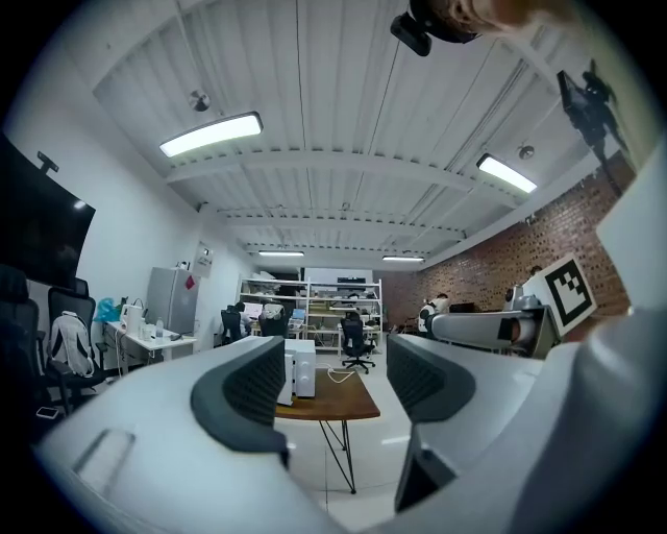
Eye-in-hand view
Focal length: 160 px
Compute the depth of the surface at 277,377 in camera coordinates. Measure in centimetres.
~7.3 cm
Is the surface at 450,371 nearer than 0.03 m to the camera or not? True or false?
false
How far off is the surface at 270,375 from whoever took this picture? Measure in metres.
~0.066 m
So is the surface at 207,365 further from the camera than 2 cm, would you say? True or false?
true
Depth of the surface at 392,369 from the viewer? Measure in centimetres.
~8.0 cm
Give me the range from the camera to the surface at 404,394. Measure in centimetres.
~6.4 cm
